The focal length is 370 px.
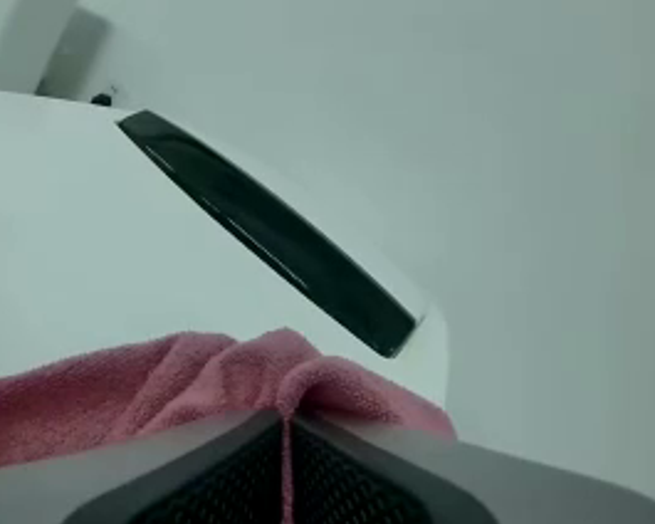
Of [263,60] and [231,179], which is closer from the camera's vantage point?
[231,179]

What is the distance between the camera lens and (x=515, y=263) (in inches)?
15.89

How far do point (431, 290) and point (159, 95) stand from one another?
21.66 inches

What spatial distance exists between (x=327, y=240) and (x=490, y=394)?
0.964 feet

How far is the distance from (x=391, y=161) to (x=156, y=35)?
0.516 meters

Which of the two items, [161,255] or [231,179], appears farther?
[231,179]

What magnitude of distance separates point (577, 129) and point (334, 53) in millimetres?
319

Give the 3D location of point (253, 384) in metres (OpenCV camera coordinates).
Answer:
(-0.024, 0.041, 0.120)

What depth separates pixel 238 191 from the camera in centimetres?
27.1

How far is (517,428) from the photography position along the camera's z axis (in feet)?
1.334

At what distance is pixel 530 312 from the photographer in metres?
0.401

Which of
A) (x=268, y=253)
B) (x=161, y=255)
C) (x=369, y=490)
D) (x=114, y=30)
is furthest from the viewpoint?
(x=114, y=30)

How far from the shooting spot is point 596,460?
1.243ft

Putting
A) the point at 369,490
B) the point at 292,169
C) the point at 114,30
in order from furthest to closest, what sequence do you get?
the point at 114,30
the point at 292,169
the point at 369,490

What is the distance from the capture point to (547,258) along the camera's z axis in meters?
0.391

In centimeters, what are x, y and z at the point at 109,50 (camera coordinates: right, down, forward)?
(-45.1, -43.7, 62.1)

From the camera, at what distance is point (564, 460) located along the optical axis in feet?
1.283

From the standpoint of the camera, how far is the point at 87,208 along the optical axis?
179 millimetres

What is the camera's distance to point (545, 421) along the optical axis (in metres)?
0.399

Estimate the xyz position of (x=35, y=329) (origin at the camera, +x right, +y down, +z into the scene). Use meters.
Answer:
(-0.104, 0.027, 0.111)

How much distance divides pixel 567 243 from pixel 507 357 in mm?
142

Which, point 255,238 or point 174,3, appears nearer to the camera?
point 255,238

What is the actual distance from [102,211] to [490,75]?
0.430 m
